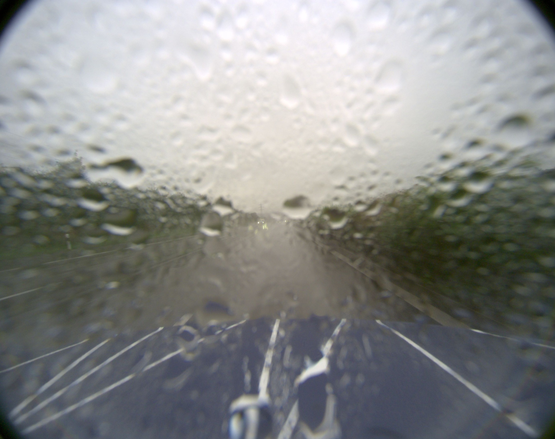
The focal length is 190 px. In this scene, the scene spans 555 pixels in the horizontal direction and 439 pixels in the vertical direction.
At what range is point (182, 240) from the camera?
16.9 metres

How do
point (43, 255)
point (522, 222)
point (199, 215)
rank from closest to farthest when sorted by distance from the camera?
point (522, 222) < point (43, 255) < point (199, 215)

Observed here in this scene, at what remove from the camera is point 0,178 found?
14389 millimetres

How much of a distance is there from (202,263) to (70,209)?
66.3ft

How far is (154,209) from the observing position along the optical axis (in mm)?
32418

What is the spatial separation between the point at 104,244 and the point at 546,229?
22457 mm

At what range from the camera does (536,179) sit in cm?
227

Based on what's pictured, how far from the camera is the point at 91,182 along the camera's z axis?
20.0 meters

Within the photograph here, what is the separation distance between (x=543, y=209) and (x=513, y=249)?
701 mm

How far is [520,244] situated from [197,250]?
1203 cm

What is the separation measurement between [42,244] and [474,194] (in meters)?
22.8

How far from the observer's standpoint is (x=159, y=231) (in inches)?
1058

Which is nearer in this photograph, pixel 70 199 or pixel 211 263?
pixel 211 263

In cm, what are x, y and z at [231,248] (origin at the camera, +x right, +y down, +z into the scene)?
(-284, 160, 1182)

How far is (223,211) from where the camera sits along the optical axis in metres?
68.3

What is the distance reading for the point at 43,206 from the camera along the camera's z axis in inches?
667

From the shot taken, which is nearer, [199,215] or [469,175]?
[469,175]

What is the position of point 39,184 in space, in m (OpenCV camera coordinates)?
(-20.04, -3.12, 16.34)

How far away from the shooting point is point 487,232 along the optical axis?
9.84 feet

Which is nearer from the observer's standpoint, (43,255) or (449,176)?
(449,176)

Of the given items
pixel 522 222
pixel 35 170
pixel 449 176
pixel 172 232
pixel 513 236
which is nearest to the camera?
pixel 522 222

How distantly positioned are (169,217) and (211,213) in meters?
20.8

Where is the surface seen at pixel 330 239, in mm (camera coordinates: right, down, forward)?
(3370, 1120, 12591)
